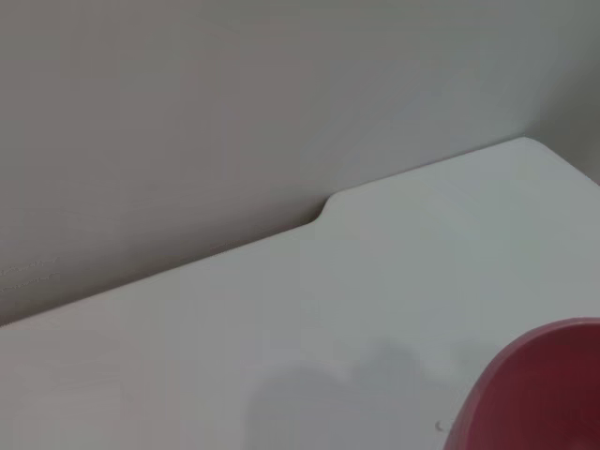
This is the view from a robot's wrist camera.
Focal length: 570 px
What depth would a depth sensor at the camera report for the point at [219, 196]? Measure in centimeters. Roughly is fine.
43 cm
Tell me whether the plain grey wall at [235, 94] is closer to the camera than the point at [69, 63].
no
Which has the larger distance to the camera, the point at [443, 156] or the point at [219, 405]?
the point at [443, 156]
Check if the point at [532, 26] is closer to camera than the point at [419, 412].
no
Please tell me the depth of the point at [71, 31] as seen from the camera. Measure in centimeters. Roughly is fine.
27 cm
